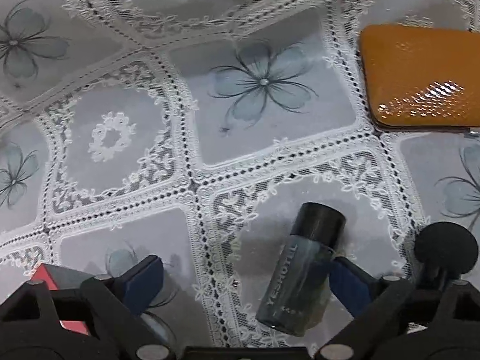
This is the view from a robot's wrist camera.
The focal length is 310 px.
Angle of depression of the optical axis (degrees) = 67
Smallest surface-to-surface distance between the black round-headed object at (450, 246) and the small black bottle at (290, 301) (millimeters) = 39
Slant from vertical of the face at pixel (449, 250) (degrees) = 72
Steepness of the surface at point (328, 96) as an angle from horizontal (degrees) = 0
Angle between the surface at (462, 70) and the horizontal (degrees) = 10
